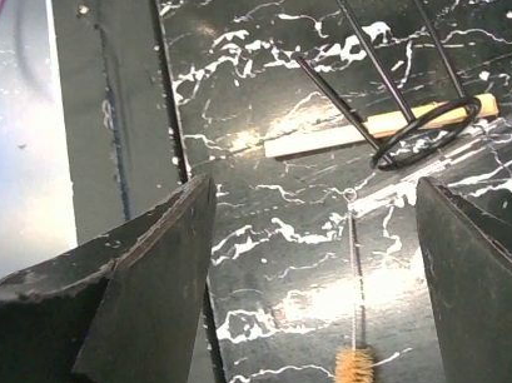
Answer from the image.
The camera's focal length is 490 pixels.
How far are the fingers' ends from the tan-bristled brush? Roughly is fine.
9 inches
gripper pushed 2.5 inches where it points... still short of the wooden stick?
Yes
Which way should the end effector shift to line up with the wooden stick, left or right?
Right
